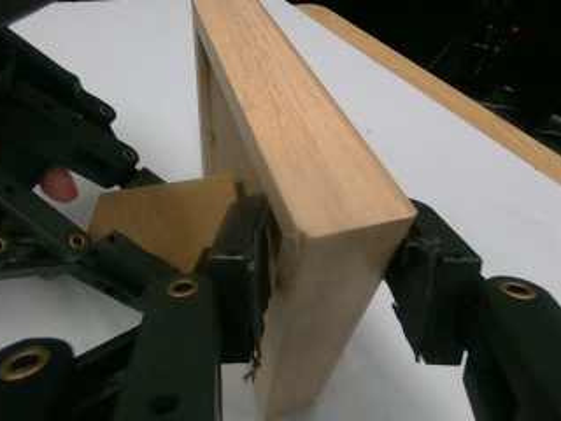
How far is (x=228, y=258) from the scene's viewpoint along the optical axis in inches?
2.69

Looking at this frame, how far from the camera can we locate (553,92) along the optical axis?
1.398 meters

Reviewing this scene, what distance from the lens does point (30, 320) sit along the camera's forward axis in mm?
169

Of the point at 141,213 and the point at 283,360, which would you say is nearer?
the point at 283,360

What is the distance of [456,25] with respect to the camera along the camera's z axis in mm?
1259

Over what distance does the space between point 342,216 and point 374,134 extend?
263mm

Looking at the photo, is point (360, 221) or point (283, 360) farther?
point (283, 360)

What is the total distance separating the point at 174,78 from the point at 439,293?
30.8cm

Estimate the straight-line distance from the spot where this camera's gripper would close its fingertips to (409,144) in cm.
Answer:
23.8

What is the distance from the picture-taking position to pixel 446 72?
1401 millimetres

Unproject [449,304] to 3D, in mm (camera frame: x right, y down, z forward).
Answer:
(33, 18, 73)

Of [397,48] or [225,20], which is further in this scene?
[397,48]

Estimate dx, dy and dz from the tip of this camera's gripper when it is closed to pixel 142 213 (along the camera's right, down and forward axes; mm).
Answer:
(-66, -5, 42)

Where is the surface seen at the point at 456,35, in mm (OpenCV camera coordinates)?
(596, -590, 1267)

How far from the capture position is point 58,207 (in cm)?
21.2

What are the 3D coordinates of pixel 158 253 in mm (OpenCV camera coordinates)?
(-48, 17, 151)

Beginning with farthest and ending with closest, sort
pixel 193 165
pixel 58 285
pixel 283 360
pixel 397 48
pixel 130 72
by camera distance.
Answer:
pixel 397 48 → pixel 130 72 → pixel 193 165 → pixel 58 285 → pixel 283 360

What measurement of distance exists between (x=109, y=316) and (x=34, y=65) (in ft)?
0.360

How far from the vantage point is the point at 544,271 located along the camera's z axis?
0.808 ft

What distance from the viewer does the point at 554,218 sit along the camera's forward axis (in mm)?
287

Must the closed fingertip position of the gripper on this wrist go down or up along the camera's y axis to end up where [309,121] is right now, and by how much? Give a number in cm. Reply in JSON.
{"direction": "up", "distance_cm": 2.8}

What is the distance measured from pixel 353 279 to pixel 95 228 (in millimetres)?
114

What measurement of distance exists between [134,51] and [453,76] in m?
1.407

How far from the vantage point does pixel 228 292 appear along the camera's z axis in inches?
2.76

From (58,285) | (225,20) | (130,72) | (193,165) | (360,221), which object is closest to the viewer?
(360,221)

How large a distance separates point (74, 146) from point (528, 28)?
2014 millimetres

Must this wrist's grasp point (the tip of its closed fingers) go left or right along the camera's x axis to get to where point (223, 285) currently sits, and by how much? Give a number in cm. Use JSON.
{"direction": "left", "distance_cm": 2.2}
